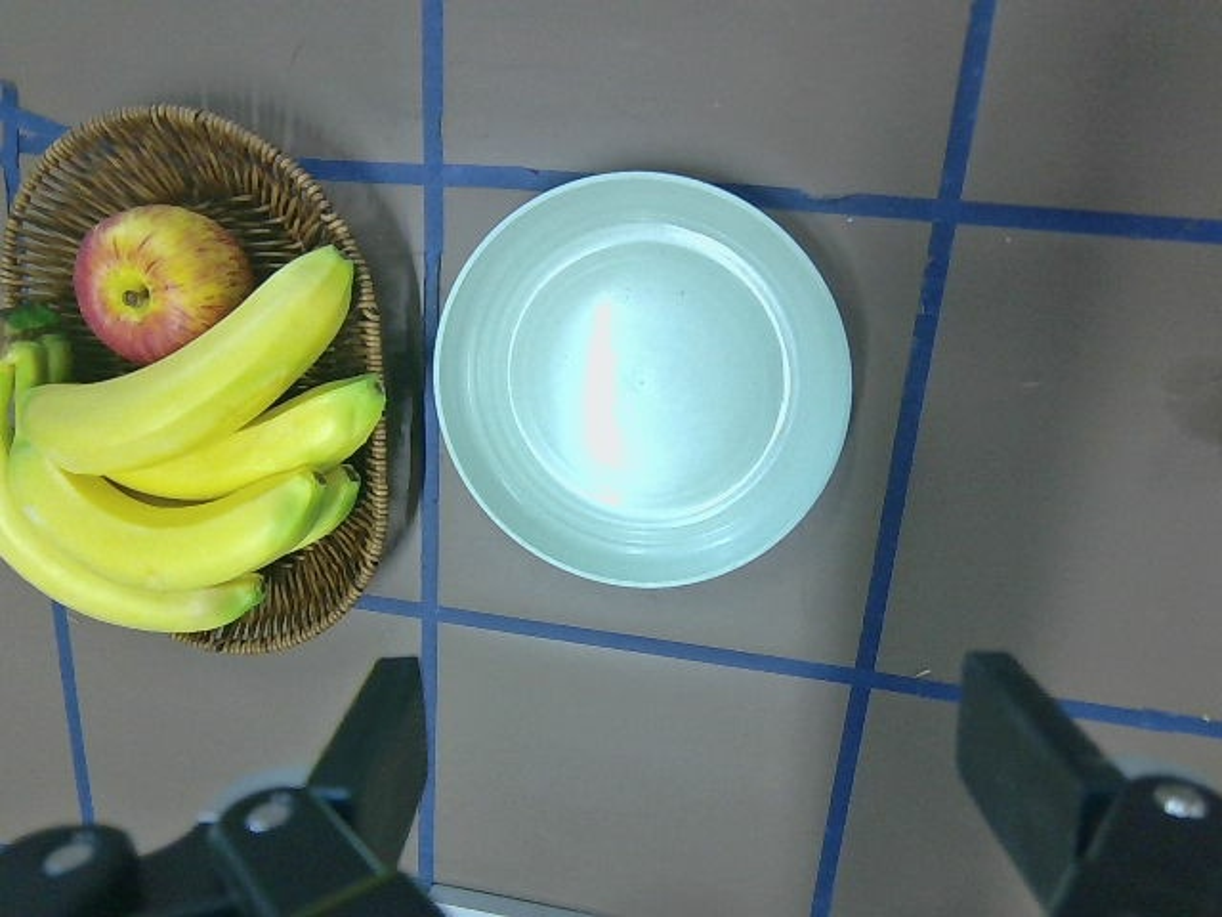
The true width of the pale mint plate at (x=642, y=383) is 195 mm.
The estimated depth of the pale mint plate at (x=642, y=383) from the camera is 432 mm.
